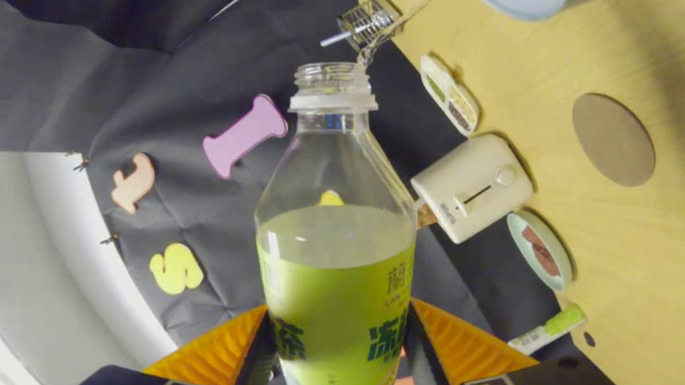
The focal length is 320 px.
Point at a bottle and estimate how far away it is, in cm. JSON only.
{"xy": [335, 218], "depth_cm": 9.9}
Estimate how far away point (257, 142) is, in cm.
90.3
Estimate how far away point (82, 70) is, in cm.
69.8
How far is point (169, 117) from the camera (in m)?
0.981
